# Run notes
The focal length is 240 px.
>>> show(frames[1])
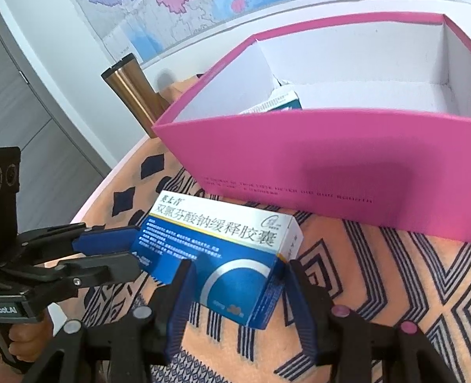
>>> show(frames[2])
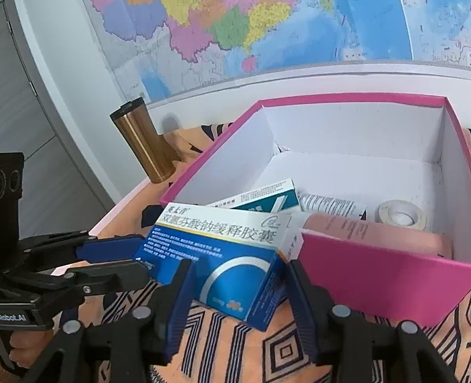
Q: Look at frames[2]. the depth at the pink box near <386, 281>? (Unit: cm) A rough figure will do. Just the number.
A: 13
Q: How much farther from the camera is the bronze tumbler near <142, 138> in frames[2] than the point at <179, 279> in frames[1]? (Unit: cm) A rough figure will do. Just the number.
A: 39
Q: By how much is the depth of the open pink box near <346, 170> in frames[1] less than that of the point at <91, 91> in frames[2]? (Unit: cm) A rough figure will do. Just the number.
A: 66
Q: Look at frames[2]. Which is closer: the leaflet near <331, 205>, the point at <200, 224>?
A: point at <200, 224>
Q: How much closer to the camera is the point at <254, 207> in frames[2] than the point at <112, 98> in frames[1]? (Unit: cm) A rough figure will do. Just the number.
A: 56
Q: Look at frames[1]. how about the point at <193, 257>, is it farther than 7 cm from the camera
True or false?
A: True
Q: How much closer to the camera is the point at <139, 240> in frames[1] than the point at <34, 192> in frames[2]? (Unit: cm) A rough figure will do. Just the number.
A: 83
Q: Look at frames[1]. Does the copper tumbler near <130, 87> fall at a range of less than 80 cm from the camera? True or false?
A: True
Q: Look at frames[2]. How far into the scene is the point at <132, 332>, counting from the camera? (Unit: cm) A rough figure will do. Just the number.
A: 6
